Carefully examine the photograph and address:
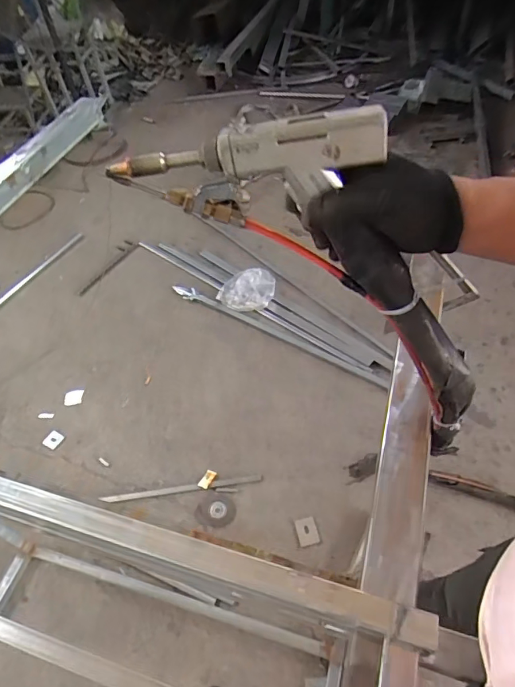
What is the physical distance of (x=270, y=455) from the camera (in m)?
1.608

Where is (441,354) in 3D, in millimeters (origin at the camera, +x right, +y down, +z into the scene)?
(199, 12, 487)

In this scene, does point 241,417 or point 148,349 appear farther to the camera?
point 148,349

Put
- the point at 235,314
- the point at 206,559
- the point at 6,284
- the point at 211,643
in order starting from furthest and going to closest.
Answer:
the point at 6,284, the point at 235,314, the point at 211,643, the point at 206,559

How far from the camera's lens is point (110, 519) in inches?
20.10

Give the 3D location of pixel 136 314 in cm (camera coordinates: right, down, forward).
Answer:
(-55.8, -13.3, 208.0)

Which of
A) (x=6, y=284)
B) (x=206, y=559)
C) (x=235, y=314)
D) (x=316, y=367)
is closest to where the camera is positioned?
(x=206, y=559)

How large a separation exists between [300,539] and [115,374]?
953 mm

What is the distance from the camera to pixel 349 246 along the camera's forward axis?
1.365ft

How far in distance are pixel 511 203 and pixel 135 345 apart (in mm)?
1775

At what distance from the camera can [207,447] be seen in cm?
166.9

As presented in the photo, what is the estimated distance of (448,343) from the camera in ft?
1.594

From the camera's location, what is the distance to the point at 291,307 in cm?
198.4

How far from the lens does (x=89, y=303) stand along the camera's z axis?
2.114 metres

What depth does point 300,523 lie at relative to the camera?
1.442 metres

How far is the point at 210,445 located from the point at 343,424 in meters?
0.495

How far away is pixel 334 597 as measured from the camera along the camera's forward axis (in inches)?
17.28

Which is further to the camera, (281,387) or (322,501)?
(281,387)

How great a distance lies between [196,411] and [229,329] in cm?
40.2

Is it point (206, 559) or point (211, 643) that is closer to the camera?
point (206, 559)

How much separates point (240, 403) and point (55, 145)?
41.29 inches

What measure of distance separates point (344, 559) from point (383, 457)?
3.138 feet

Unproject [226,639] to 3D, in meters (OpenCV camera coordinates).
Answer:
(-0.087, 0.824, 1.258)
